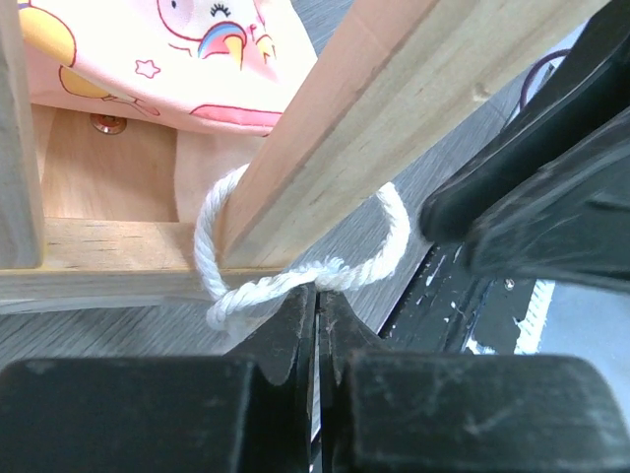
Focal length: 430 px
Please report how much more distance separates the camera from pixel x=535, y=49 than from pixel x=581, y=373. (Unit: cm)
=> 2.9 centimetres.
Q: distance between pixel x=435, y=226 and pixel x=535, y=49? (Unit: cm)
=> 7.0 centimetres.
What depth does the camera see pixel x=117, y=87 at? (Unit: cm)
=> 11.3 centimetres.
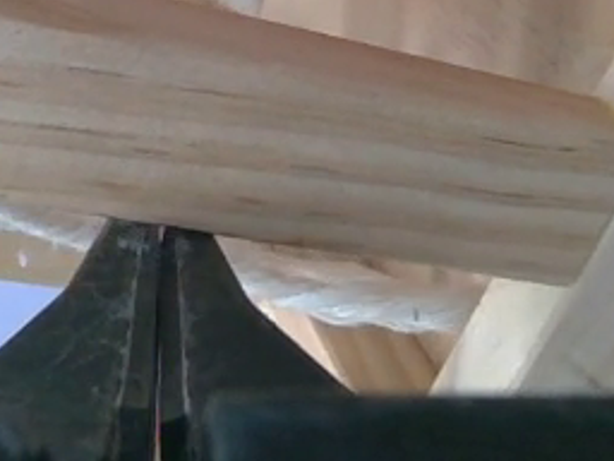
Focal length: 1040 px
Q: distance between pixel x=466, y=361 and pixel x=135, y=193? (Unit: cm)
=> 7.4 centimetres.
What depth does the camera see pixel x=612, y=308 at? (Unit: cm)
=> 16.2 centimetres.
